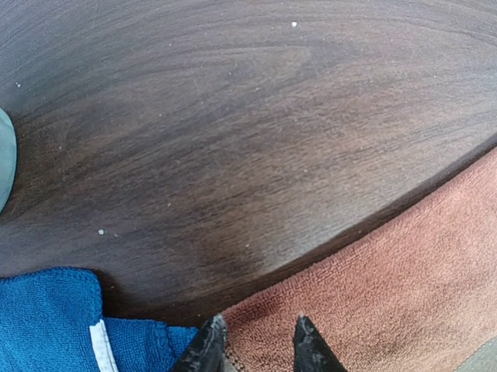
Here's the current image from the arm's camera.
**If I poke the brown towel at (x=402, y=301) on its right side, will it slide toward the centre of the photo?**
yes

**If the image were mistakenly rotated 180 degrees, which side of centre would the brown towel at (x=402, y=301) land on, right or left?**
left

